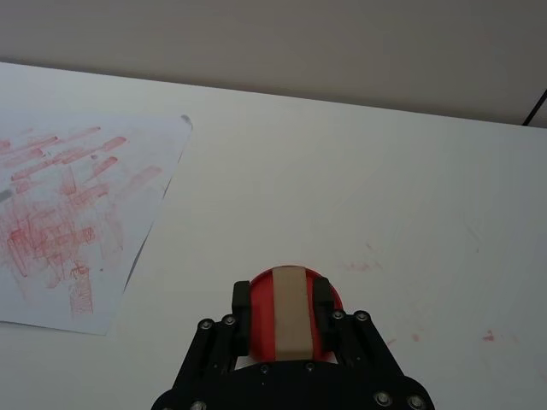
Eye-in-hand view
does the spot at (273, 381) sit closer to the lens than the spot at (201, 172) does
yes

Range to the spot at (206, 219), in cm? Tell me briefly.
The camera is 25.6 cm from the spot at (206, 219).

How far away from the viewer does the spot at (263, 71) sit, in cm? Tell me briefly.
It's roughly 34.7 cm from the lens.

In this photo, does the spot at (202, 234) lie less than 10 cm from the point the shot was taken from?
no

